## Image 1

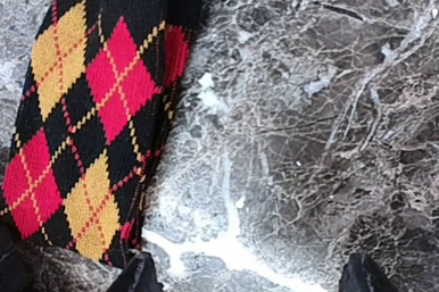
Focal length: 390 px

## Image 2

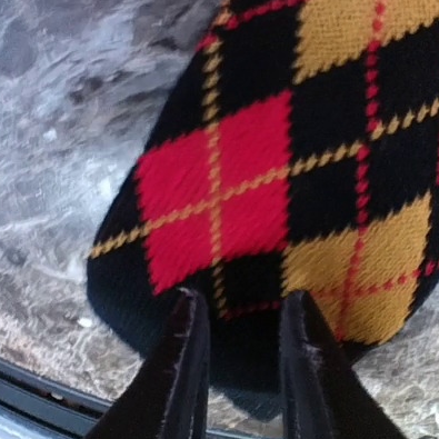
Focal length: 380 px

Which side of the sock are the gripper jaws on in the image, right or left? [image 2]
left
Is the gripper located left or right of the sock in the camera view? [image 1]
right
